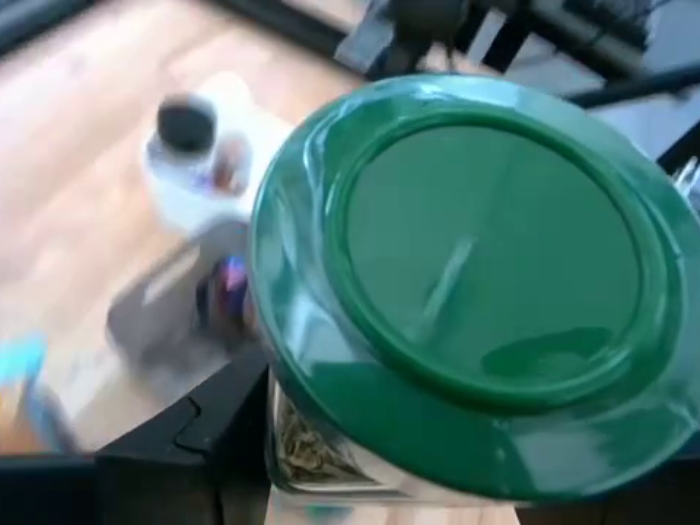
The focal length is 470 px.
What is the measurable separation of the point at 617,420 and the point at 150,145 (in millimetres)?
379

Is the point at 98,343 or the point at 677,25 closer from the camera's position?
the point at 98,343

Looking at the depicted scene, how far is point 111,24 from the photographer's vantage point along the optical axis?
0.562m

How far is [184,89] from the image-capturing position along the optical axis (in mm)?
538

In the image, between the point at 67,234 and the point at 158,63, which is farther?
the point at 158,63

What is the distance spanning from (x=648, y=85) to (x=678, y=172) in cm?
12.3

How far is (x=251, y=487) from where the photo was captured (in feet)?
0.247

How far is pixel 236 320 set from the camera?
0.370m

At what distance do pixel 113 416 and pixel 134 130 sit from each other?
11.68 inches

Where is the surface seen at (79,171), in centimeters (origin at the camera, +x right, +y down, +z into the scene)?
(-25.6, -8.6, 43.6)

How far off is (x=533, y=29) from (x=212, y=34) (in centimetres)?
53.4

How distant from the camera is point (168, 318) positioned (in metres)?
0.366

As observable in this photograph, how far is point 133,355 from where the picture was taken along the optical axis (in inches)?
13.95

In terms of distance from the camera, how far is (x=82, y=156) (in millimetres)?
445

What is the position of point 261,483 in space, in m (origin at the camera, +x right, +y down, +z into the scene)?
(-0.015, 0.039, 0.081)

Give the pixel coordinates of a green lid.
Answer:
(489, 277)

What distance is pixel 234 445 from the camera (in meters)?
0.065

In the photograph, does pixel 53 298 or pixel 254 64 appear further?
pixel 254 64
